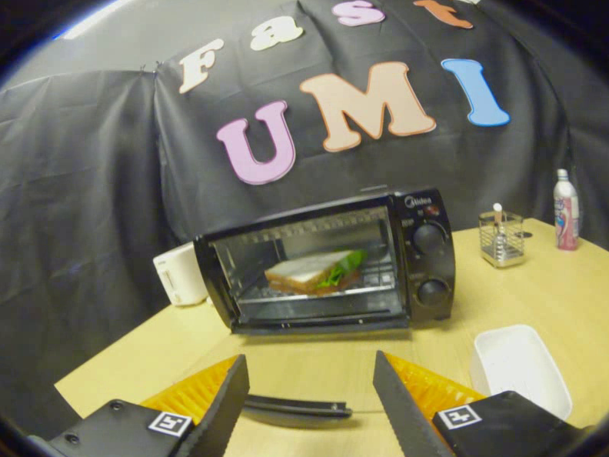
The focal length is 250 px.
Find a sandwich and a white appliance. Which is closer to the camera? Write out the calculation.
Sandwich: at (313, 271), depth ≈ 33.4 cm
White appliance: at (181, 275), depth ≈ 58.7 cm
Depths: 33.4 < 58.7
Answer: sandwich
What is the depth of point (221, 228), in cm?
33.0
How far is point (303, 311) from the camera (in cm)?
36.2
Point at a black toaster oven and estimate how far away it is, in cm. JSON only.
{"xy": [421, 263], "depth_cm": 26.5}
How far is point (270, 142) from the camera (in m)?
0.754
